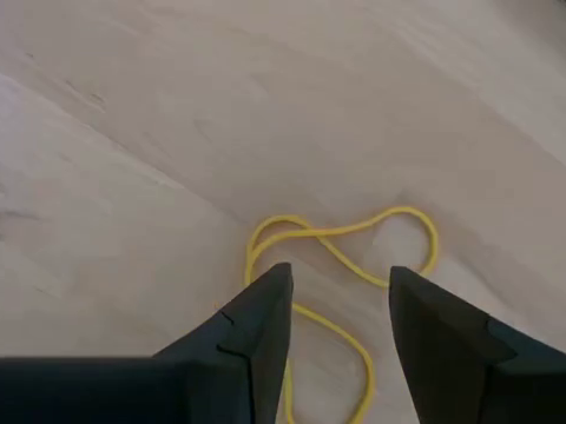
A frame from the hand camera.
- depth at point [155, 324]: 0.135 meters
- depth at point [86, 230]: 0.135 meters
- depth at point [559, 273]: 0.152 meters
